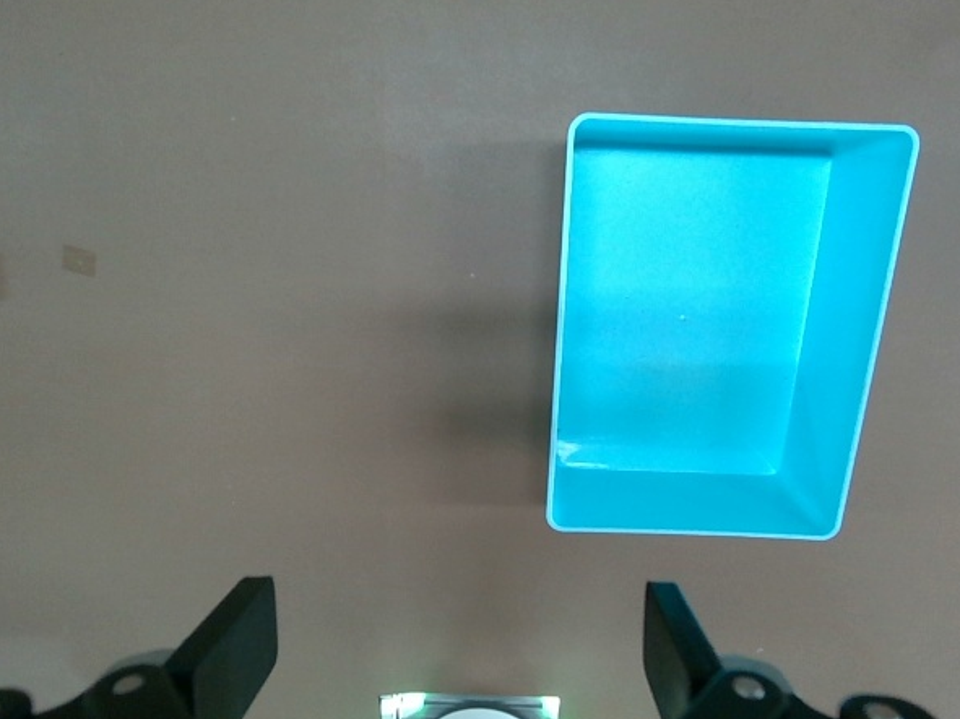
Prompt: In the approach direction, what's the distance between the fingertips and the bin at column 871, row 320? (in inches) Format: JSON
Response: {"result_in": 12.2}

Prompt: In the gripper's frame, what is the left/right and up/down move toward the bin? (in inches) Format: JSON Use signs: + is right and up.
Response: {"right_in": 11.3, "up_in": 2.4}

